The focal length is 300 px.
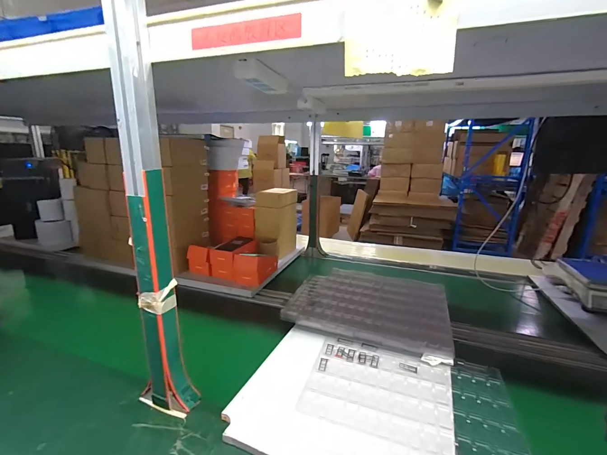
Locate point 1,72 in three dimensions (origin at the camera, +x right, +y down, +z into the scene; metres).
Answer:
(-0.610, -0.313, 0.603)

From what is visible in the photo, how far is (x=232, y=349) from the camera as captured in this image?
3.459 feet

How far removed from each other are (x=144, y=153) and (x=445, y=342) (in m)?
0.77

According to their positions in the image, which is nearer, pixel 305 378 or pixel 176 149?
pixel 305 378

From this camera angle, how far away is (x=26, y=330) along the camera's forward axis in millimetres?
1639

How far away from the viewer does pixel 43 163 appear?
157.5 centimetres

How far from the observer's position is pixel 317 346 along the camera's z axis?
75.1 centimetres

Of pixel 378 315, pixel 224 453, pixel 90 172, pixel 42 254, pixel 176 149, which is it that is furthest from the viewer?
pixel 42 254

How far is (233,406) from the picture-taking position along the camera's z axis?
576mm

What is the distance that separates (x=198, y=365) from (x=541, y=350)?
1.09 metres

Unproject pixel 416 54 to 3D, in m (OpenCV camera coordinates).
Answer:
(0.131, -0.199, 0.345)

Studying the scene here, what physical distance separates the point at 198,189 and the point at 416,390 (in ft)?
3.40

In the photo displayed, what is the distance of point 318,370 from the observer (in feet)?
2.21

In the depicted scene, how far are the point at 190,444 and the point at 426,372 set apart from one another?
0.50m

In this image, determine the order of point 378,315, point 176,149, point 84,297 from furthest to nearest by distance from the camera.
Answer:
point 84,297 > point 176,149 > point 378,315

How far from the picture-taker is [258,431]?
53.3cm

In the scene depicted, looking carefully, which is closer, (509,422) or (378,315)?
(509,422)

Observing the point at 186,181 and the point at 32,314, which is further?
the point at 32,314

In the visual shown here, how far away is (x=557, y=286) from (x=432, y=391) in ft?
2.81

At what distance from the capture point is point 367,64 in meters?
0.36

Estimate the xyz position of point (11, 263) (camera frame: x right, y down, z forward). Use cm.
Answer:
(-150.6, 18.7, 153.9)

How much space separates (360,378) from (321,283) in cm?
42.0

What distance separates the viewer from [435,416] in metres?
0.56
